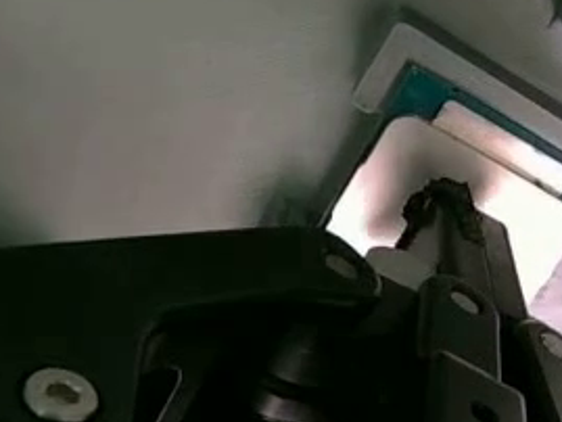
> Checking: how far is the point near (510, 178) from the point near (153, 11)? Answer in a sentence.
Taking depth into account, the point near (510, 178) and the point near (153, 11) are 7.4 cm apart.
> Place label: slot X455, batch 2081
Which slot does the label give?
The label gives slot X455.
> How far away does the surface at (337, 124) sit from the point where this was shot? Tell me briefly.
The surface at (337, 124) sits 16.9 cm from the camera.
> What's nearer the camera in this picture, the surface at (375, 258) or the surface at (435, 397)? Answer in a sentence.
Comparing the surface at (375, 258) with the surface at (435, 397), the nearer to the camera is the surface at (435, 397).
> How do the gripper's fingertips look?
They have a rough, ragged dark covering at the end.
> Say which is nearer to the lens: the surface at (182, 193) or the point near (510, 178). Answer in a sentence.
For the surface at (182, 193) versus the point near (510, 178), closer to the camera is the point near (510, 178).
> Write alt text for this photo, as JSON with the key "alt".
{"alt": "A black robot gripper reaching over a brightly lit pale panel with a teal strip, beside a plain grey surface"}
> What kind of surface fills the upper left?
A plain, flat grey surface
